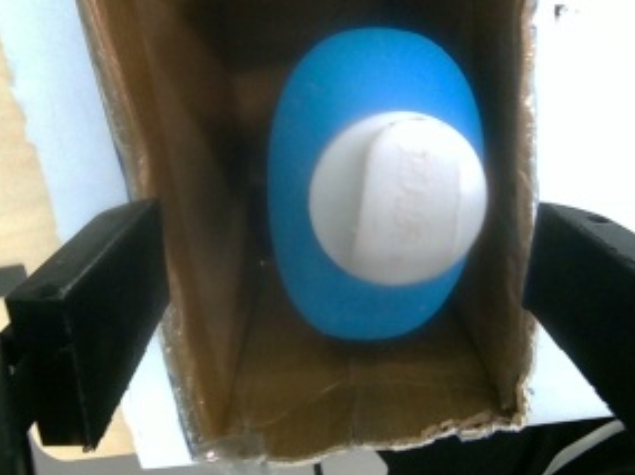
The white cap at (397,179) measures 31 millimeters across.
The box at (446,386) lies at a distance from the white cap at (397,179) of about 96 millimeters.
